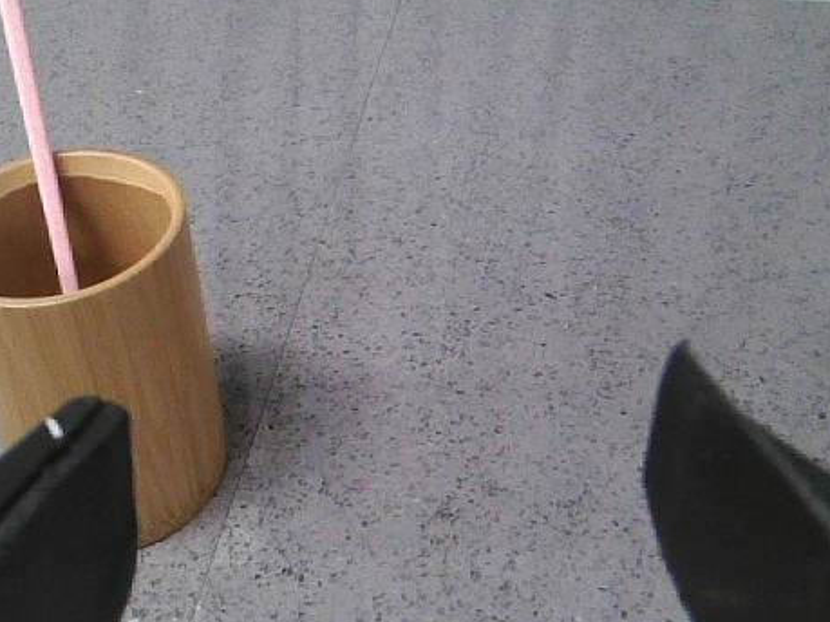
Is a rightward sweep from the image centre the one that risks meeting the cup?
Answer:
no
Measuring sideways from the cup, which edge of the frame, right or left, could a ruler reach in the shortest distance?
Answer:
left
